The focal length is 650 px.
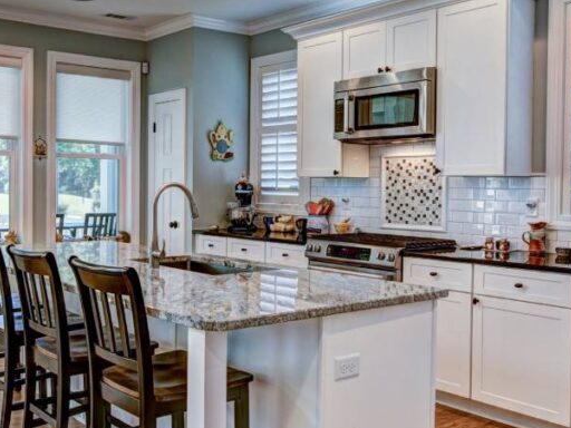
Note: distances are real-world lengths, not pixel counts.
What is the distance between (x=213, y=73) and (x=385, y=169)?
5.92 ft

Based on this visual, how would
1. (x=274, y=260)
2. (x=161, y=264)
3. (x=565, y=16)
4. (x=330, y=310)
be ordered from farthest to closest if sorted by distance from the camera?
(x=274, y=260)
(x=565, y=16)
(x=161, y=264)
(x=330, y=310)

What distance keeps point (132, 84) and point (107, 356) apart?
430 cm

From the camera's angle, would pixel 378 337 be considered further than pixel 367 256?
No

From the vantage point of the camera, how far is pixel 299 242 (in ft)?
16.4

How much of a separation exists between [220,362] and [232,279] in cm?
79

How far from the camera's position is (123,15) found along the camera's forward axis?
5.55m

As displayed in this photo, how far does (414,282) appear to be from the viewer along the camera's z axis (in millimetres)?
4237

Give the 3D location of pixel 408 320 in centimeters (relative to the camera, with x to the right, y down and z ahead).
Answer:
(45, 40, 259)

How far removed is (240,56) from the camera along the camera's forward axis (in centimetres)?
603

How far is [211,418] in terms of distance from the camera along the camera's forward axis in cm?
204

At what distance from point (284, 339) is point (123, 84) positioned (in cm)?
434

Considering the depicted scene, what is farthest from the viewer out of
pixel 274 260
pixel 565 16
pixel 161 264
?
pixel 274 260

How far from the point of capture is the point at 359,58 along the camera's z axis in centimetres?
484

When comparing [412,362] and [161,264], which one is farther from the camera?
[161,264]

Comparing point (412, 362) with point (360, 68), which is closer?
point (412, 362)

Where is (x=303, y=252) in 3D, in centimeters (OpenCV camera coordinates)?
(12, 28, 496)

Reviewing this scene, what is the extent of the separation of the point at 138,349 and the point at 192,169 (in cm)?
368

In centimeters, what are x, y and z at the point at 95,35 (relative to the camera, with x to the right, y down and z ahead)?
(-176, -167, 585)

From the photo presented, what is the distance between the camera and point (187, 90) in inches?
225

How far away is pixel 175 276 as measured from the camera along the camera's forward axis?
2.84 metres

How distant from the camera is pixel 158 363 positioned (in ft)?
8.27

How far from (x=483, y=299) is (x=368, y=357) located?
1684 mm
